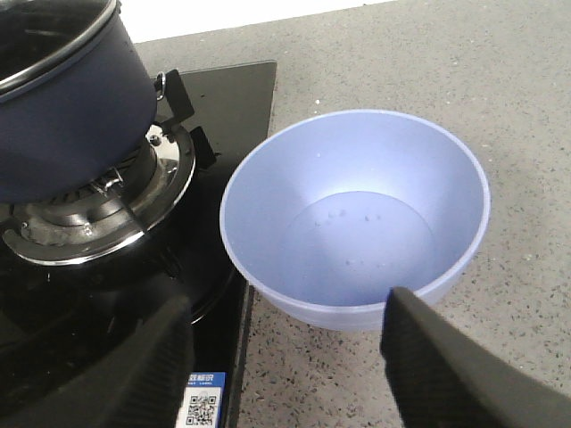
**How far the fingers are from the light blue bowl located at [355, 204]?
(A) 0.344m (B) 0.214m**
B

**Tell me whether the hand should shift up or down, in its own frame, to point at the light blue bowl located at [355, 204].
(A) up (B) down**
B

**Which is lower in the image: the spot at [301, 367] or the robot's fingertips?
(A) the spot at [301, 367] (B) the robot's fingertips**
A

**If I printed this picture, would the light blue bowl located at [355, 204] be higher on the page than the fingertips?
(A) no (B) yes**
B

